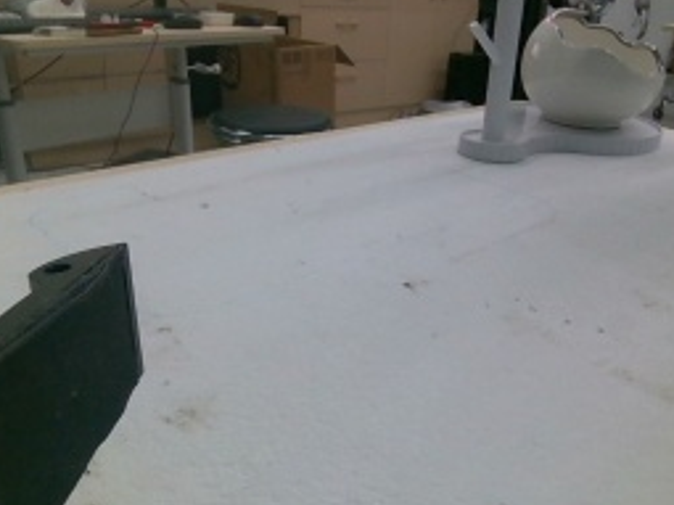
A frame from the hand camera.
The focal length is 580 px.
[INFO] deeper of pixel (582, 345) and pixel (471, 456): pixel (582, 345)
[INFO] depth reading for pixel (270, 363) (cm): 22.3
[INFO] pixel (471, 456) distance from pixel (167, 109) (cm): 202.4
[INFO] pixel (659, 477) z distance from camera (cm): 17.7
[INFO] estimated 3D distance, pixel (537, 442) to pixel (403, 389) (cm): 4.9
[INFO] pixel (403, 389) depth from viewpoint (cm): 21.1
